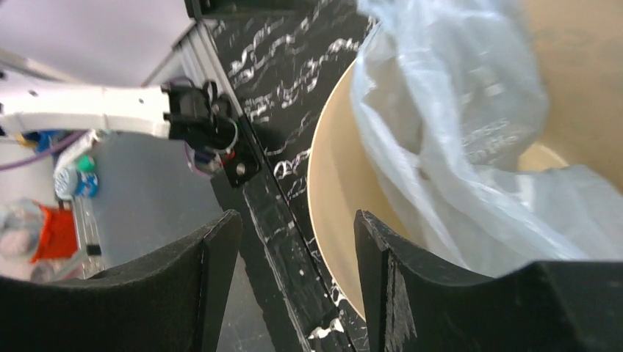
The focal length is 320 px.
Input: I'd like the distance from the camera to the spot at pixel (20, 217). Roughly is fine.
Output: approximately 166 cm
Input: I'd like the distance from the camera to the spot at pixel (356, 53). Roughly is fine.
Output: approximately 51 cm
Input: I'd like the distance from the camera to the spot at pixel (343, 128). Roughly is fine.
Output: approximately 24 cm
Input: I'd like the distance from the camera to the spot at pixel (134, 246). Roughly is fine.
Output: approximately 70 cm
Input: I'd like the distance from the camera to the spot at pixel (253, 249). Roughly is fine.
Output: approximately 54 cm
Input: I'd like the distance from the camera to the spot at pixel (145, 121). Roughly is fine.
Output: approximately 45 cm
